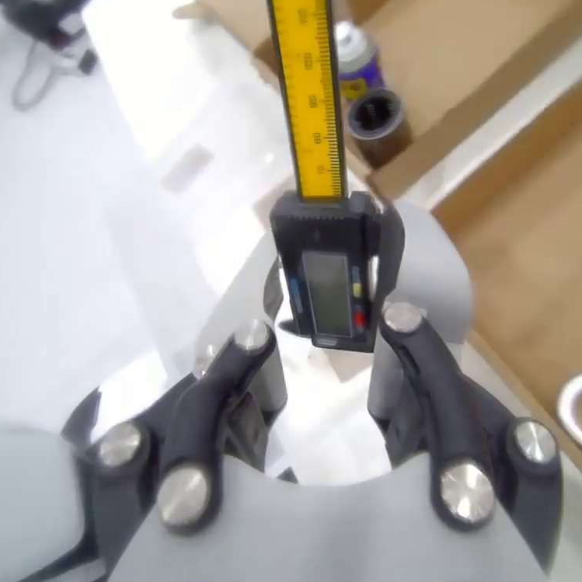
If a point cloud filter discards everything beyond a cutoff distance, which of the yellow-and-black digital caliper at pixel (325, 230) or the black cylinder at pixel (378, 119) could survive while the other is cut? the yellow-and-black digital caliper
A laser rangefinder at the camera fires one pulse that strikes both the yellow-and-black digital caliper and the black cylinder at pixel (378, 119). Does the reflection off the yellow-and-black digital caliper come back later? no
